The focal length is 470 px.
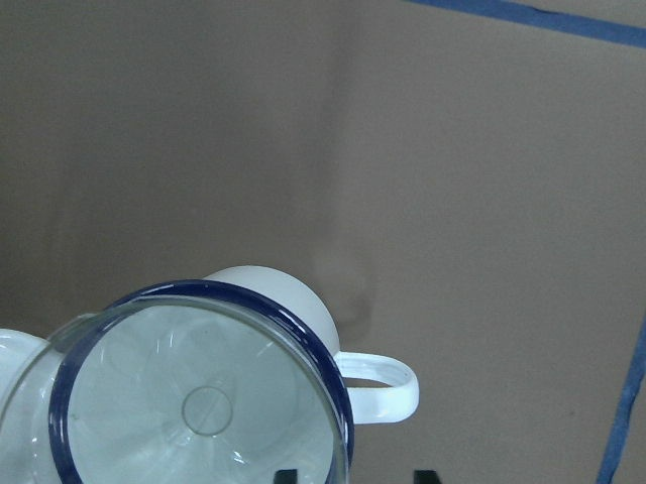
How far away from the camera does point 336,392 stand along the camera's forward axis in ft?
0.595

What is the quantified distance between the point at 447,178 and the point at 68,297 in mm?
224

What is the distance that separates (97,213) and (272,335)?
0.146 meters

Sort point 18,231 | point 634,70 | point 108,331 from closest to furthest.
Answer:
1. point 108,331
2. point 634,70
3. point 18,231

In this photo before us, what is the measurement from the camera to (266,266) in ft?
0.858

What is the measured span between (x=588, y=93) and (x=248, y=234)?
7.68 inches

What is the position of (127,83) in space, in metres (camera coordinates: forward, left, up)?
(0.257, 0.107, 0.089)

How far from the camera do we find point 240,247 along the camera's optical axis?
0.857 feet

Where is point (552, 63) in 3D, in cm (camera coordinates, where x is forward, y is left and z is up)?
(24.4, -11.9, 9.5)

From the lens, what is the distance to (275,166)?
257 mm

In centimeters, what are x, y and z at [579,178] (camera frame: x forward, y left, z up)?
(24.9, -13.6, 3.5)

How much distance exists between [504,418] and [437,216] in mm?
119

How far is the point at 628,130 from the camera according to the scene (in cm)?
24.5

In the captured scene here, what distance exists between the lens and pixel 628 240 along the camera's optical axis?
0.820 feet

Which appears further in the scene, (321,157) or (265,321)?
(321,157)

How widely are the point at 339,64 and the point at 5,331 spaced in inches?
9.44

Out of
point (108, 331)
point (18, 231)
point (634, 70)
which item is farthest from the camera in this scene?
point (18, 231)

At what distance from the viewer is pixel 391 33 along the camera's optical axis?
0.247m

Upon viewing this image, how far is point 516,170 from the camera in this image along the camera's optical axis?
0.250m

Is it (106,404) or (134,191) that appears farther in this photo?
(134,191)

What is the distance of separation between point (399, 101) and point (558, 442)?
8.19 inches

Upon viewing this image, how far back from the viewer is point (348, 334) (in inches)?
10.32
